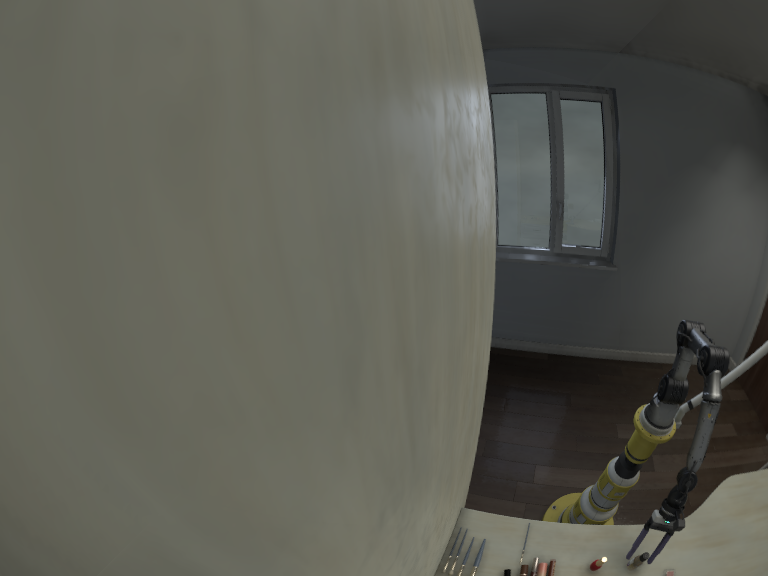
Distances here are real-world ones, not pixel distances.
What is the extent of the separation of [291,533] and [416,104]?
17.4cm

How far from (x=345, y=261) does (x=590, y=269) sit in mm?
2537

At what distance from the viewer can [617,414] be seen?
5.232 feet

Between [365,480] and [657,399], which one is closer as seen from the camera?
[365,480]

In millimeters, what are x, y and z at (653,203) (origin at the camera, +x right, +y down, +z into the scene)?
(2028, -636, 1566)

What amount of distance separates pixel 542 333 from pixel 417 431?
2.641 meters

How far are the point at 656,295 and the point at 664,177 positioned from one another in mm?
961

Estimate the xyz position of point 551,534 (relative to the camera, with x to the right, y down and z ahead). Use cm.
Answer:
(45.6, 67.2, 53.6)

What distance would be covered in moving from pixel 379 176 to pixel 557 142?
2395mm

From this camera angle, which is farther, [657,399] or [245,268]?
[657,399]

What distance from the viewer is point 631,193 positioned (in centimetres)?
163.5

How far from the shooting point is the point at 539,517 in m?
1.121

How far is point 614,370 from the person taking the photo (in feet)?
6.589

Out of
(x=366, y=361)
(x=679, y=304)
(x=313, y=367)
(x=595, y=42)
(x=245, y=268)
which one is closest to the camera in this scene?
(x=245, y=268)

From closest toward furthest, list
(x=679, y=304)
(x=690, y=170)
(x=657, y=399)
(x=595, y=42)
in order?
1. (x=657, y=399)
2. (x=595, y=42)
3. (x=690, y=170)
4. (x=679, y=304)

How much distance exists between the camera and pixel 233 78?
0.042m

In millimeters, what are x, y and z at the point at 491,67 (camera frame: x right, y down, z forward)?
(802, -1645, 1733)

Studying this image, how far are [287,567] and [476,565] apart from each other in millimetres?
793

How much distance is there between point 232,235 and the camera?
0.050m

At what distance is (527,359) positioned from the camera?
240.0cm

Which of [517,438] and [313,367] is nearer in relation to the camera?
[313,367]

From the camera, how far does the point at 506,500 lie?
127.4 cm

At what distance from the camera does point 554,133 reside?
1.813m
